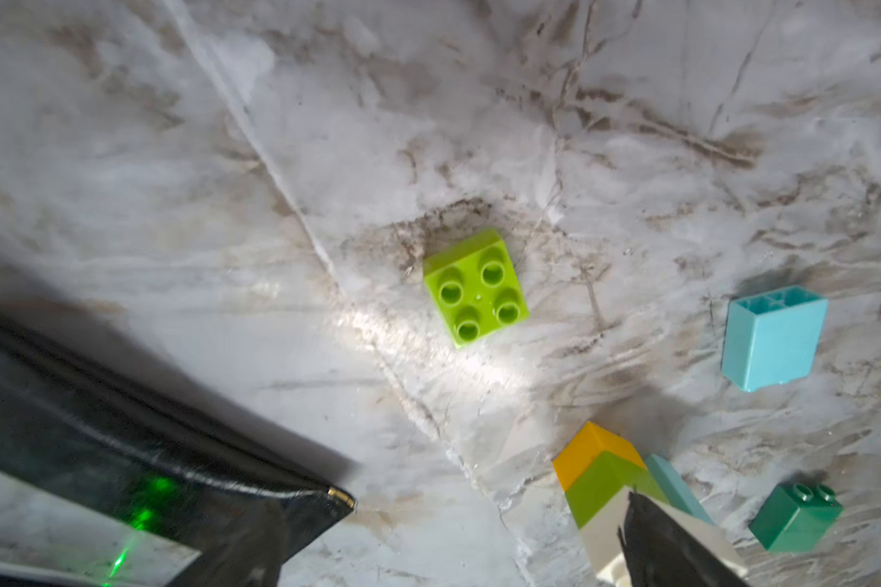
Q1. If the gripper must move toward the light blue plastic block located at x=775, y=321, should it shift left or right in this view?
A1. Right.

Q2. If the light blue plastic block located at x=775, y=321 is nudged a bit to the left in the camera view, does the horizontal gap between it and the long green brick located at x=613, y=473 shrink?
A2. Yes.

Q3. If someone viewed this photo upside down, would the long green brick located at x=613, y=473 look higher than the light blue plastic block located at x=775, y=321 to them?
A3. Yes.

